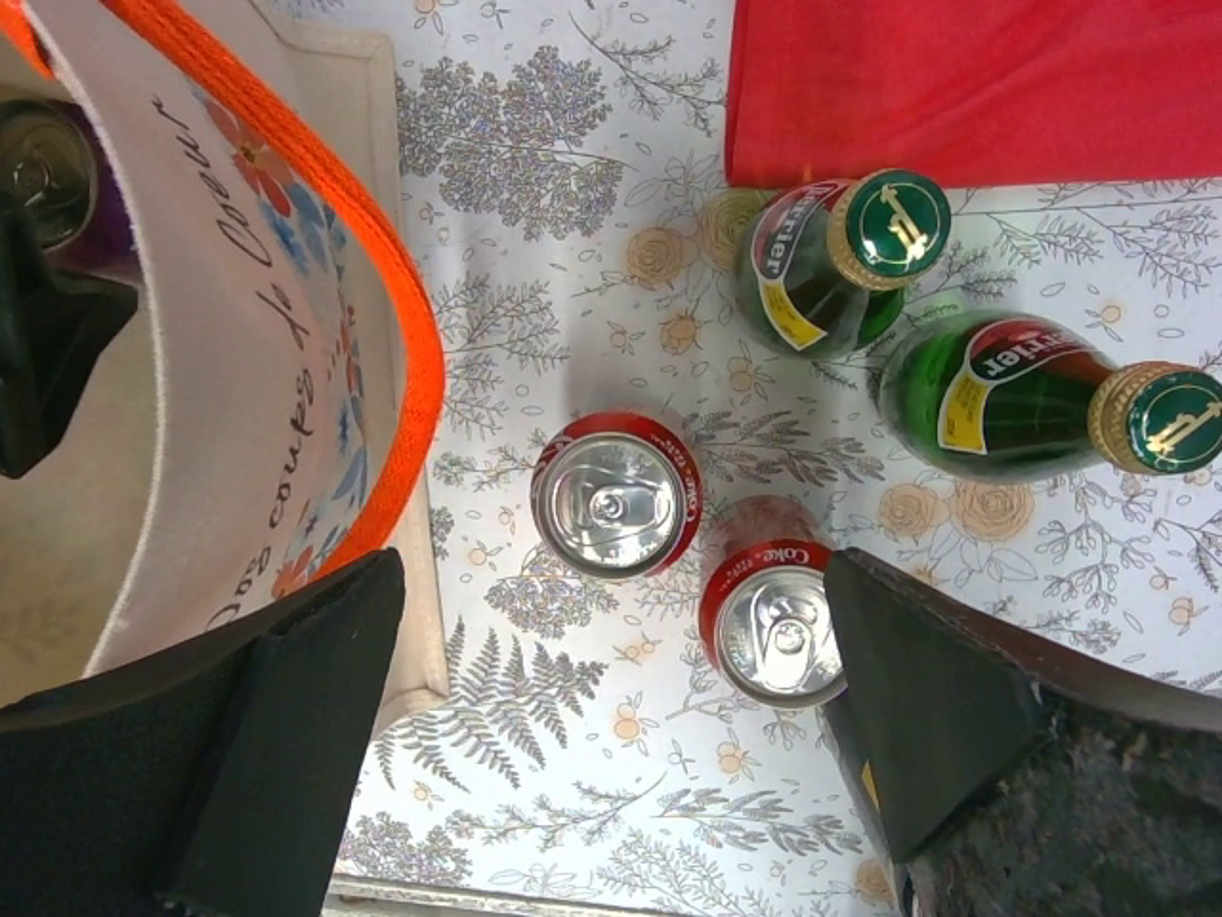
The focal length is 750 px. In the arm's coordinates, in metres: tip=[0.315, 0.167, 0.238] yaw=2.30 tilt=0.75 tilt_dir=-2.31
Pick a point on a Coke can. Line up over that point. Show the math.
Coke can: at (766, 616)
Spot straight below the gripper: (653, 477)
Error right in the picture ≈ 0.040 m
Error up in the picture ≈ -0.049 m
Picture right, in the arm's axes = (cos(yaw), sin(yaw)) = (cos(2.30), sin(2.30)) = (-0.666, 0.746)
Picture up, in the arm's axes = (-sin(yaw), cos(yaw)) = (-0.746, -0.666)
Move = error right × picture right + error up × picture up = 0.040 × (-0.666, 0.746) + (-0.049) × (-0.746, -0.666) = (0.010, 0.062) m
New position = tip + move = (0.315, 0.167) + (0.010, 0.062) = (0.325, 0.229) m
Length of the move = √(0.010² + 0.062²) = 0.063 m
Lined up to begin with (within 0.02 m)? 0.063 ≥ 0.02, so no
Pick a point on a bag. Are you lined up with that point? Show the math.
Bag: at (226, 400)
Spot straight below the gripper: (653, 477)
Error right in the picture ≈ -0.093 m
Error up in the picture ≈ 0.032 m
Picture right, in the arm's axes = (cos(yaw), sin(yaw)) = (cos(2.30), sin(2.30)) = (-0.666, 0.746)
Picture up, in the arm's axes = (-sin(yaw), cos(yaw)) = (-0.746, -0.666)
Move = error right × picture right + error up × picture up = -0.093 × (-0.666, 0.746) + 0.032 × (-0.746, -0.666) = (0.038, -0.091) m
New position = tip + move = (0.315, 0.167) + (0.038, -0.091) = (0.353, 0.076) m
Length of the move = √(0.038² + (-0.091)²) = 0.099 m
Lined up (within 0.02 m)? 0.099 ≥ 0.02, so no
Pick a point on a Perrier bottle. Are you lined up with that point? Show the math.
Perrier bottle: at (999, 396)
Spot straight below the gripper: (653, 477)
Error right in the picture ≈ 0.112 m
Error up in the picture ≈ 0.029 m
Picture right, in the arm's axes = (cos(yaw), sin(yaw)) = (cos(2.30), sin(2.30)) = (-0.666, 0.746)
Picture up, in the arm's axes = (-sin(yaw), cos(yaw)) = (-0.746, -0.666)
Move = error right × picture right + error up × picture up = 0.112 × (-0.666, 0.746) + 0.029 × (-0.746, -0.666) = (-0.096, 0.064) m
New position = tip + move = (0.315, 0.167) + (-0.096, 0.064) = (0.219, 0.231) m
Length of the move = √((-0.096)² + 0.064²) = 0.115 m
Lined up (within 0.02 m)? 0.115 ≥ 0.02, so no
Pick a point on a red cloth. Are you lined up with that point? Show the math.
Red cloth: at (957, 90)
Spot straight below the gripper: (653, 477)
Error right in the picture ≈ 0.129 m
Error up in the picture ≈ 0.161 m
Picture right, in the arm's axes = (cos(yaw), sin(yaw)) = (cos(2.30), sin(2.30)) = (-0.666, 0.746)
Picture up, in the arm's axes = (-sin(yaw), cos(yaw)) = (-0.746, -0.666)
Move = error right × picture right + error up × picture up = 0.129 × (-0.666, 0.746) + 0.161 × (-0.746, -0.666) = (-0.206, -0.011) m
New position = tip + move = (0.315, 0.167) + (-0.206, -0.011) = (0.109, 0.156) m
Length of the move = √((-0.206)² + (-0.011)²) = 0.206 m
Lined up (within 0.02 m)? 0.206 ≥ 0.02, so no
